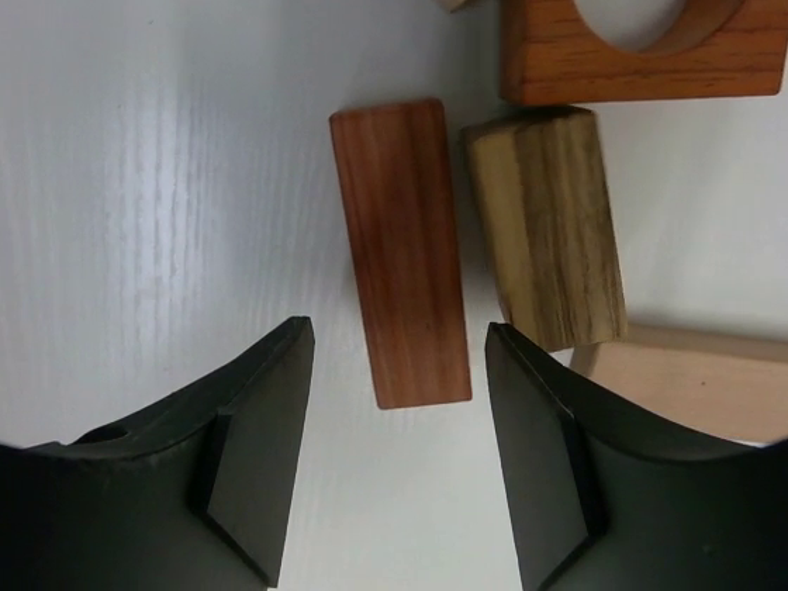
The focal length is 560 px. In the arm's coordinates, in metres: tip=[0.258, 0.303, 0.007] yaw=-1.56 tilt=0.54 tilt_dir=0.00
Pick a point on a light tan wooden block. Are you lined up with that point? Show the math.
Light tan wooden block: pixel (723, 386)
Spot straight below the gripper: (394, 326)
Gap right in the picture ≈ 0.099 m
Gap up in the picture ≈ -0.021 m
Picture right, in the arm's axes = (cos(yaw), sin(yaw)) = (cos(-1.56), sin(-1.56)) = (0.011, -1.000)
Picture up, in the arm's axes = (-sin(yaw), cos(yaw)) = (1.000, 0.011)
Move = gap right * picture right + gap up * picture up = 0.099 * (0.011, -1.000) + (-0.021) * (1.000, 0.011) = (-0.020, -0.099) m
New position = tip + move = (0.258, 0.303) + (-0.020, -0.099) = (0.238, 0.204) m
Distance to move = sqrt((-0.020)^2 + (-0.099)^2) = 0.101 m
Lined up (within 0.02 m)? 0.101 >= 0.02, so no
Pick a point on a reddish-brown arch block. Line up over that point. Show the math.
Reddish-brown arch block: pixel (723, 48)
Spot straight below the gripper: (394, 326)
Gap right in the picture ≈ 0.073 m
Gap up in the picture ≈ 0.073 m
Picture right, in the arm's axes = (cos(yaw), sin(yaw)) = (cos(-1.56), sin(-1.56)) = (0.011, -1.000)
Picture up, in the arm's axes = (-sin(yaw), cos(yaw)) = (1.000, 0.011)
Move = gap right * picture right + gap up * picture up = 0.073 * (0.011, -1.000) + 0.073 * (1.000, 0.011) = (0.074, -0.072) m
New position = tip + move = (0.258, 0.303) + (0.074, -0.072) = (0.332, 0.231) m
Distance to move = sqrt(0.074^2 + (-0.072)^2) = 0.103 m
Lined up already (within 0.02 m)? 0.103 >= 0.02, so no
